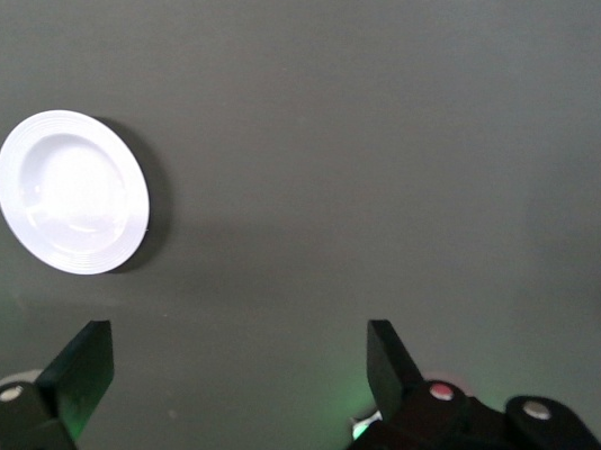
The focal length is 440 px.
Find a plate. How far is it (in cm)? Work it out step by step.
Location: (72, 196)
Edges: (11, 132), (132, 253)
Apparent span = sqrt((132 - 11)^2 + (253 - 132)^2) = 171 px
Physical span: about 22.0 cm
Depth = focal length * physical span / apparent span = 440 * 22.0 / 171 = 56.6 cm
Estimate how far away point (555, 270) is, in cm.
49.4
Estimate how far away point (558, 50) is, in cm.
44.2
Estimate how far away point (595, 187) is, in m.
0.466
